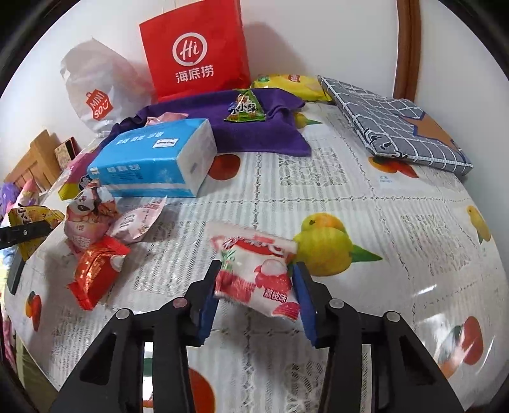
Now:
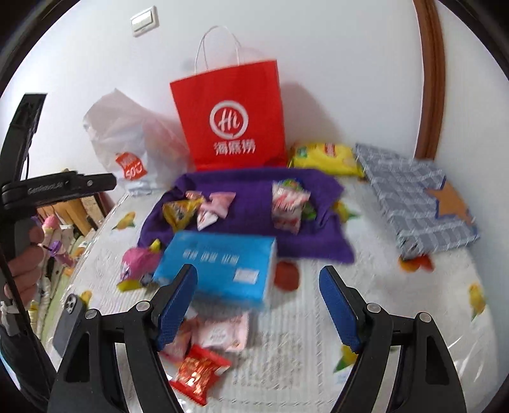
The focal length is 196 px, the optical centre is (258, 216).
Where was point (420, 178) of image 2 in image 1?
[395, 109]
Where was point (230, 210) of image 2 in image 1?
hidden
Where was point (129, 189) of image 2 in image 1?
[97, 130]
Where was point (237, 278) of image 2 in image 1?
[156, 145]
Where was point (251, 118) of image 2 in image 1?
[209, 45]
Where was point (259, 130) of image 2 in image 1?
[217, 54]
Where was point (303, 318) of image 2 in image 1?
[236, 204]
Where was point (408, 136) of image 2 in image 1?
[384, 78]
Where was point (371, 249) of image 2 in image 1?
[334, 147]
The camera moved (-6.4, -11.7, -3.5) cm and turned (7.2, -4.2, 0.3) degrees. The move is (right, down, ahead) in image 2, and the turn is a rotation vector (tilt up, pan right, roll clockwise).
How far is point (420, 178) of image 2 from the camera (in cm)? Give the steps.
Same point in image 1: (395, 109)
Lens distortion: too large to triangulate
Estimated depth: about 36.4 cm
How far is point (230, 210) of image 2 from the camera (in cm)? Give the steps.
Same point in image 1: hidden, so can't triangulate
Estimated depth: about 38.6 cm
